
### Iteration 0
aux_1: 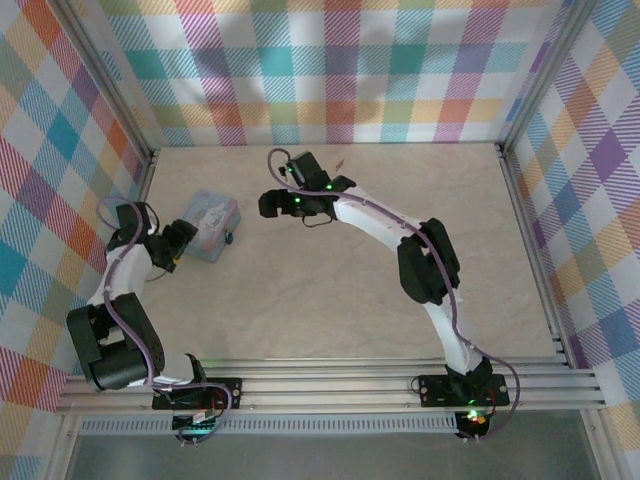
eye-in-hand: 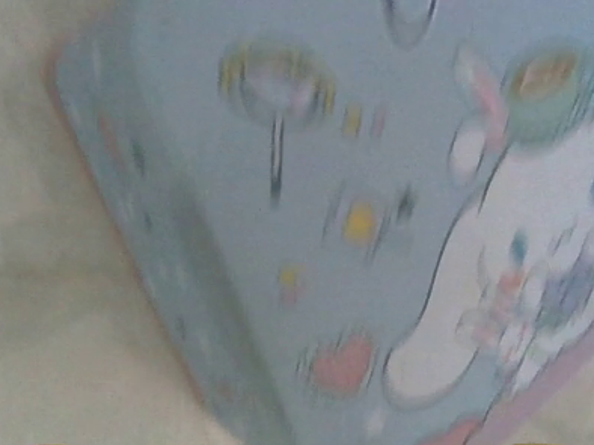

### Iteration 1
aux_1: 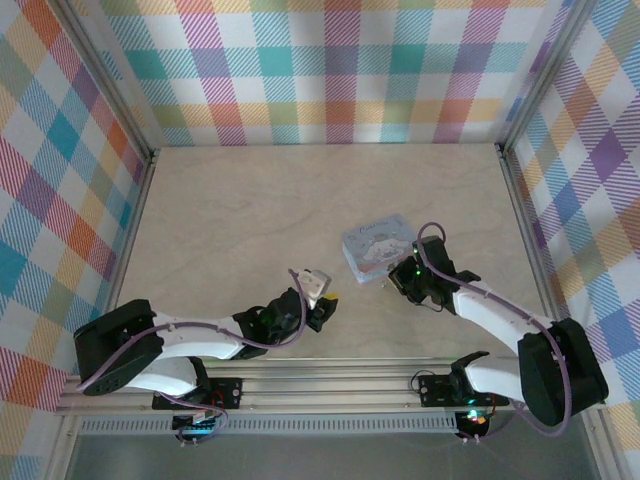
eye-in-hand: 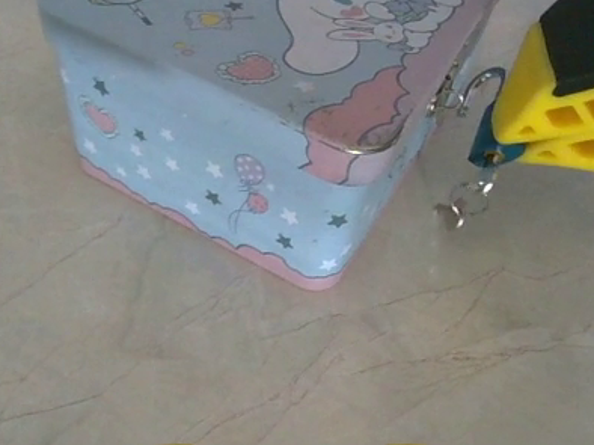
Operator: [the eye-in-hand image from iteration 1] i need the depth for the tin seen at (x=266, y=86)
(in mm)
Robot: About 179 millimetres.
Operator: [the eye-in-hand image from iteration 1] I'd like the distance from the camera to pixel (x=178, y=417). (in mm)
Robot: About 186 millimetres.
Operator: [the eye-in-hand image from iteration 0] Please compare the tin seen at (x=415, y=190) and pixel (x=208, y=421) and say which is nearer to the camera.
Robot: The tin seen at (x=415, y=190).
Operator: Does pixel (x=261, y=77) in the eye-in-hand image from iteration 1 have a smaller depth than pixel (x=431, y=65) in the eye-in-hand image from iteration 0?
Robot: No.
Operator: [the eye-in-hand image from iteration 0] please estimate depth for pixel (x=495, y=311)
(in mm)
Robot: About 141 millimetres.
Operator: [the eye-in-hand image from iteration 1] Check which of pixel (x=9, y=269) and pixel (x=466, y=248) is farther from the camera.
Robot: Pixel (x=466, y=248).
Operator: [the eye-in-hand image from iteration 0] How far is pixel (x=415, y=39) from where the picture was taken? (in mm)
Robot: About 116 millimetres.
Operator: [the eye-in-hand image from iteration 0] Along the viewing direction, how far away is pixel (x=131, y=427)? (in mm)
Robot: About 174 millimetres.
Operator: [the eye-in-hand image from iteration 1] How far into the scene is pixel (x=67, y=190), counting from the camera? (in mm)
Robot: About 240 millimetres.
